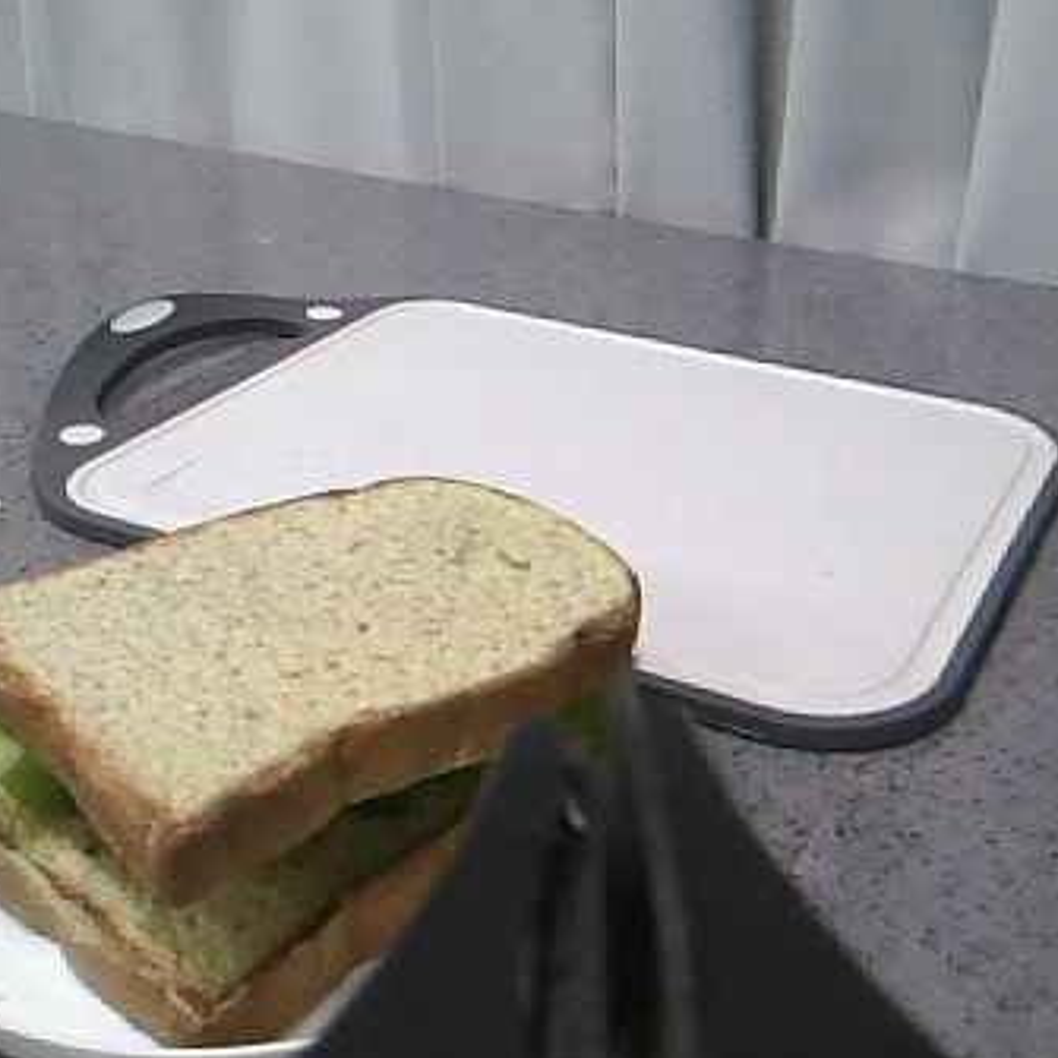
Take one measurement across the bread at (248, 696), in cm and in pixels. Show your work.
Physical size ≈ 13.6 cm
Opposite edges: (42, 759), (632, 581)
Size in pixels = sqrt((632 - 42)^2 + (759 - 581)^2) = 616 px
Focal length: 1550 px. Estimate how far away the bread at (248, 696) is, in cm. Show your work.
Distance from the camera = focal length * physical size / size in pixels = 1550 * 13.6 / 616 = 34.2 cm
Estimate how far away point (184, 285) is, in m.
0.746
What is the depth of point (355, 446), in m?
0.569
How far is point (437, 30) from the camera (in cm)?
87.4
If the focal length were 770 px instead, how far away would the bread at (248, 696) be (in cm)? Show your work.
Distance from the camera = focal length * physical size / size in pixels = 770 * 13.6 / 616 = 17.0 cm
